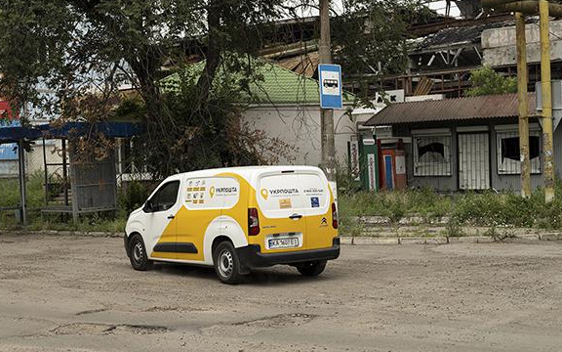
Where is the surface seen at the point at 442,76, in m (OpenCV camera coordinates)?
(10.22, -6.29, 54.85)

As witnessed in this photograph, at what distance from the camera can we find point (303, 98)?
109ft

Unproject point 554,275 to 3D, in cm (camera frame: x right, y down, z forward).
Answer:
(410, 149, 1312)

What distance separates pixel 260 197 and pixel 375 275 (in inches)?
96.5

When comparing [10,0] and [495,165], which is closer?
[10,0]

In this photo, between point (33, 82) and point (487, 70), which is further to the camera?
point (487, 70)

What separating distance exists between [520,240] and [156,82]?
1290cm

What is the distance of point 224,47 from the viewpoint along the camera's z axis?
86.4 ft

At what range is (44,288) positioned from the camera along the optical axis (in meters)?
13.5

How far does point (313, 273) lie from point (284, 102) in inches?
821

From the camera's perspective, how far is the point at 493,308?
417 inches

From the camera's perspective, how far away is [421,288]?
40.6ft

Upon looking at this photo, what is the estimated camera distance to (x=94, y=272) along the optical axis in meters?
15.6

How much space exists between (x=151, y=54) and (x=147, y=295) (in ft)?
44.5

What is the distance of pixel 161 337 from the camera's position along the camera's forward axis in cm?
937

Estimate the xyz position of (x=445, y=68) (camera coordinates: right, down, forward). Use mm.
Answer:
(10537, -6875, 55563)

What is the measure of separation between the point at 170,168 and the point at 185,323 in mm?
17098

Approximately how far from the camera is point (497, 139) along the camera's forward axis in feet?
102

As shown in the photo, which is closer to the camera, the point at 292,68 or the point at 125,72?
the point at 125,72

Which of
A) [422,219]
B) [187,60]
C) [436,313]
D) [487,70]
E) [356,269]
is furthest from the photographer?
[487,70]

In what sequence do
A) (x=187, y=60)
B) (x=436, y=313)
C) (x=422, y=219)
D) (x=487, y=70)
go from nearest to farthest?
1. (x=436, y=313)
2. (x=422, y=219)
3. (x=187, y=60)
4. (x=487, y=70)

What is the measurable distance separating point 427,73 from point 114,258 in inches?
1574

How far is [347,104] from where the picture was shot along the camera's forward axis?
33.6 m
